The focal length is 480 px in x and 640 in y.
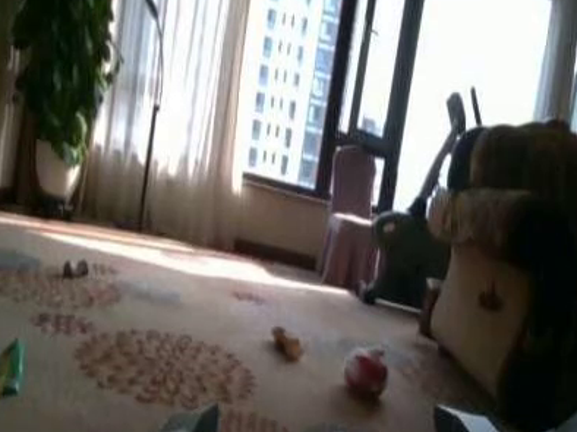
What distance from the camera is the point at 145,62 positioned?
4082mm

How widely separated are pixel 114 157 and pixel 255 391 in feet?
9.965

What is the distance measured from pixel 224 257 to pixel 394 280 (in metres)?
1.288

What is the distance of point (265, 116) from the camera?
433.8 centimetres

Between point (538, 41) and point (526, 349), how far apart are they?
341.7 cm

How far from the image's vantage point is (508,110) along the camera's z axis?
4.331 metres

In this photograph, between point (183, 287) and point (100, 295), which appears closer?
point (100, 295)

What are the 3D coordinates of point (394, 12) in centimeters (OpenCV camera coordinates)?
(95.3, -136.1, 433.1)

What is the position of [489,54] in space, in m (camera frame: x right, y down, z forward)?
(1.854, -1.107, 4.394)

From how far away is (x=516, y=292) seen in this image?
1.773 metres

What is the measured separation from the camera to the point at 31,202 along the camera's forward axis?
3658 millimetres

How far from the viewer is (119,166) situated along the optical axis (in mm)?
4083

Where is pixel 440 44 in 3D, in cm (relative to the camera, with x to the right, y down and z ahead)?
(139.3, -117.4, 440.7)

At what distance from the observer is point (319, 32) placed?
4360 mm

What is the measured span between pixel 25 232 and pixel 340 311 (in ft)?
6.183

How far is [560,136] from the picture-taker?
2.309m

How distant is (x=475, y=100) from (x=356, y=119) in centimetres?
116.1

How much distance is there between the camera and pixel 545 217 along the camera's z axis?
1680 mm

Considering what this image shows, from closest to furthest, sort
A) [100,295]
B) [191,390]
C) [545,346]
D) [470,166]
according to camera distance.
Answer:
[191,390]
[545,346]
[100,295]
[470,166]

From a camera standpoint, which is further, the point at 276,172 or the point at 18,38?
the point at 276,172

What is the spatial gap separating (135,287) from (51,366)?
971 millimetres

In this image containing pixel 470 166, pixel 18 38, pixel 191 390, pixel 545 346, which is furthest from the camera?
pixel 18 38
